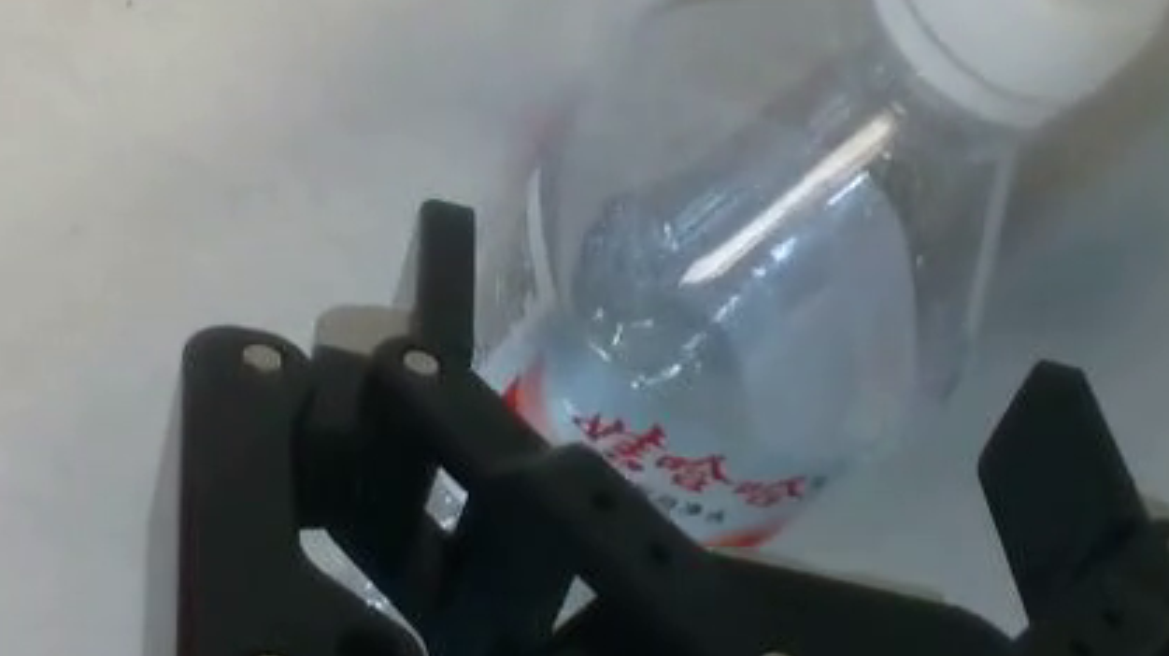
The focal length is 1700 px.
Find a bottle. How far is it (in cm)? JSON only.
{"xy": [738, 273], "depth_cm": 22.7}
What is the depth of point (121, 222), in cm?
31.1
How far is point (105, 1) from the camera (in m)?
0.26
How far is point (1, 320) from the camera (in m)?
0.34
